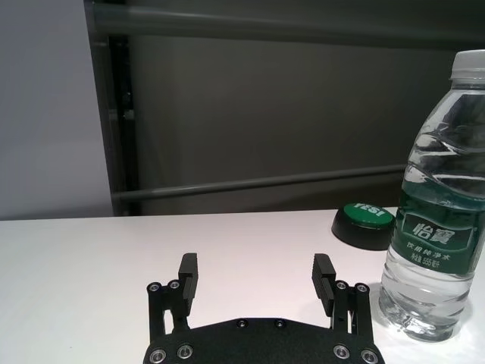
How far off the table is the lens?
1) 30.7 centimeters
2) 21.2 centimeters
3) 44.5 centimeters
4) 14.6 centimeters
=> 2)
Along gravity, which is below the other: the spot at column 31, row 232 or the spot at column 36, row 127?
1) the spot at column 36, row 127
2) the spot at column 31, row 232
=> 2)
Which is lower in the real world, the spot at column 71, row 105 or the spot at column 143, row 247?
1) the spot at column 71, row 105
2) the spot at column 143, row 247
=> 2)
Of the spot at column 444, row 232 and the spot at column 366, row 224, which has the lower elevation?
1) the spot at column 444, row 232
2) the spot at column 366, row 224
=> 2)
